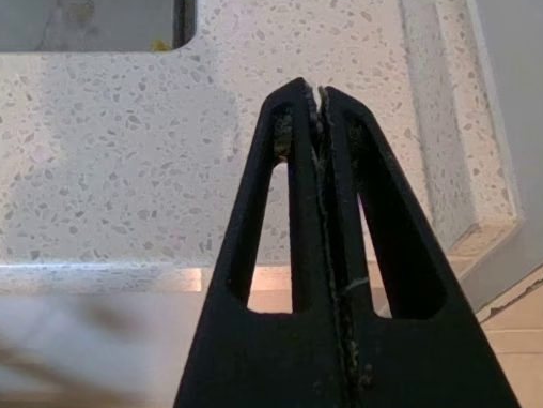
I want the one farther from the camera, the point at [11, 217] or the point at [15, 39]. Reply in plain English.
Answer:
The more distant is the point at [15, 39].
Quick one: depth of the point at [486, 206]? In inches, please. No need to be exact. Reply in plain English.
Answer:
Roughly 9 inches from the viewpoint.
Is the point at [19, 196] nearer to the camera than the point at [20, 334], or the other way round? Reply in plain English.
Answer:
The point at [19, 196].
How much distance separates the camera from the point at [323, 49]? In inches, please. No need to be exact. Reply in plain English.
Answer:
Its depth is about 12 inches.
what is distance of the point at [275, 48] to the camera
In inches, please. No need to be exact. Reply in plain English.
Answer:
12 inches, roughly.
